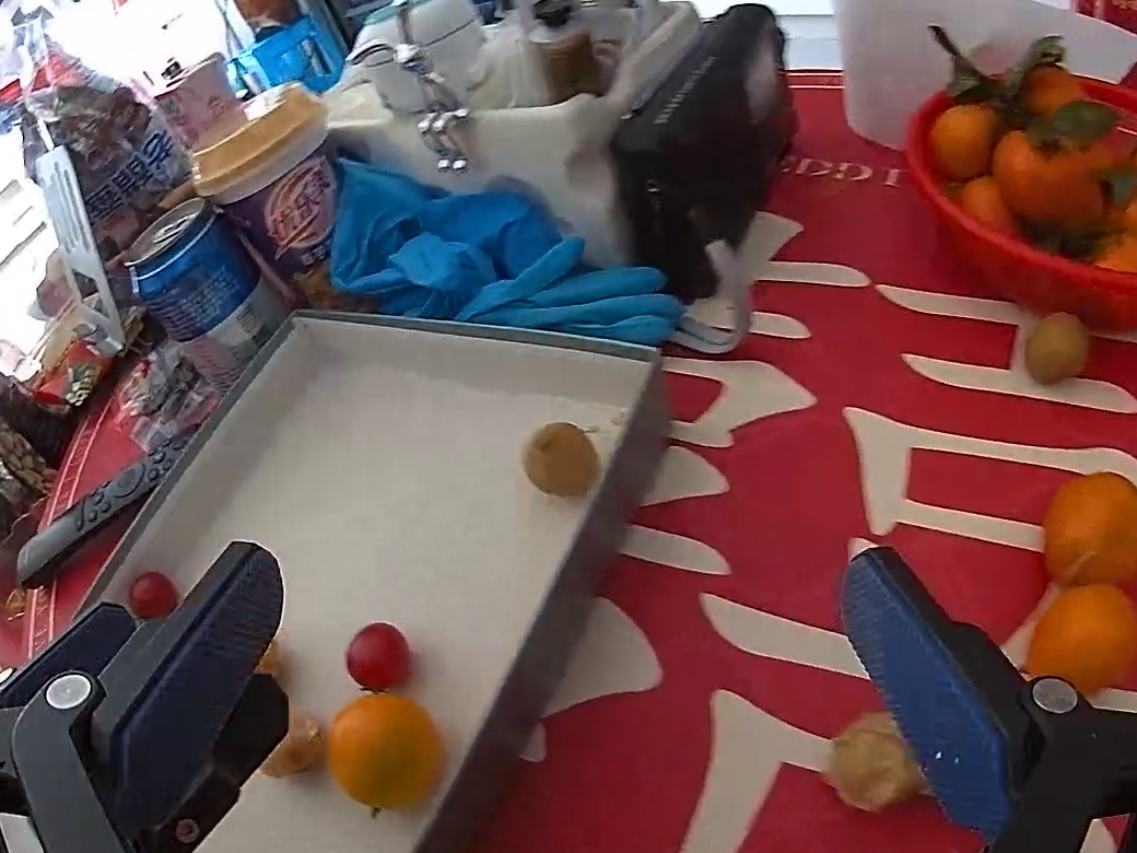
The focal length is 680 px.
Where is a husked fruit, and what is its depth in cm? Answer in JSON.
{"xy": [874, 758], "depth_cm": 13.2}
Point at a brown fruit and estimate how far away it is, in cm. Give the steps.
Pixel: (558, 462)
Endpoints: (546, 492), (578, 428)
Size in the image = sqrt((578 - 546)^2 + (492 - 428)^2) = 72 px
Physical size: about 2.6 cm
Depth = focal length * physical size / size in the image = 680 * 2.6 / 72 = 24.6 cm
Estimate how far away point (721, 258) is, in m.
0.247
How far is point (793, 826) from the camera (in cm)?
14.4
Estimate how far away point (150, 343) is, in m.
0.460
